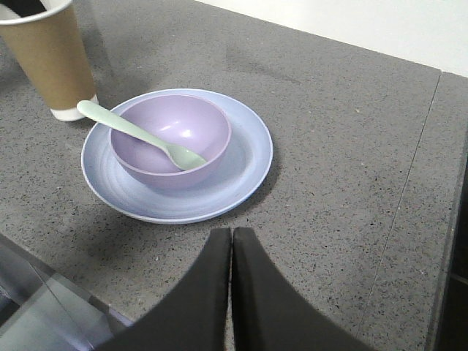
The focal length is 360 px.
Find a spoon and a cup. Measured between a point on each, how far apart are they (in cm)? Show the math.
Spoon: pixel (183, 157), depth ~ 41.9 cm
Cup: pixel (44, 40), depth ~ 37.4 cm
Gap across the image ~ 17.8 cm
Depth gap = 41.9 - 37.4 = 4.5 cm
Total distance = sqrt(gap across the image**2 + depth gap**2) = sqrt(17.8**2 + 4.5**2) = 18.4 cm
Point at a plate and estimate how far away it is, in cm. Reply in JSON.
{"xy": [246, 164], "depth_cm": 43.3}
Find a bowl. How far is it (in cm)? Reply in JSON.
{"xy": [187, 121], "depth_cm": 45.5}
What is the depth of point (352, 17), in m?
0.64
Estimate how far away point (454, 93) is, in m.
0.57
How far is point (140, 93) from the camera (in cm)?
54.2
